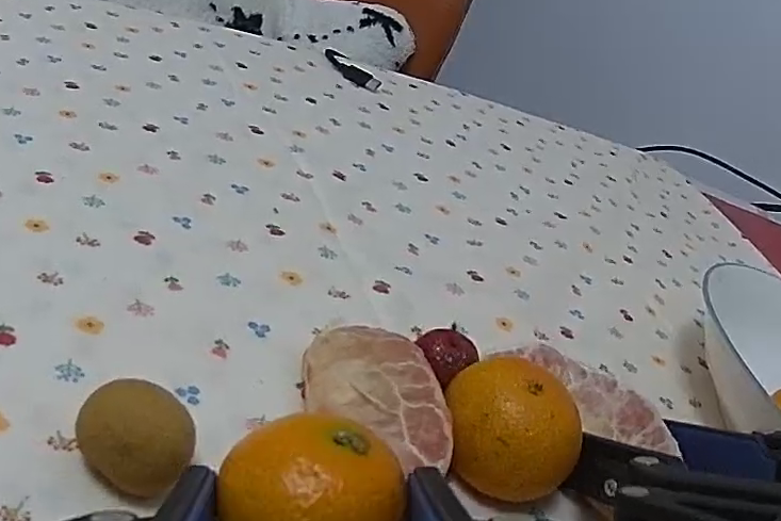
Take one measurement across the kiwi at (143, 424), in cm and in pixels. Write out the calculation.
True size ~ 2.5 cm
Edge pixels: (101, 478), (169, 392)
Size in the image = sqrt((169 - 101)**2 + (478 - 392)**2) = 110 px
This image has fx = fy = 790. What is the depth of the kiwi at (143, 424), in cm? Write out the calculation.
Depth = focal length * true size / size in the image = 790 * 2.5 / 110 = 18.0 cm
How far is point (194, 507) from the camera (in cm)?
12.6
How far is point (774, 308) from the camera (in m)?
0.372
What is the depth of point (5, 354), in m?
0.197
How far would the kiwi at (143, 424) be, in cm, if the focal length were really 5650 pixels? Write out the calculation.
Depth = focal length * true size / size in the image = 5650 * 2.5 / 110 = 128.4 cm
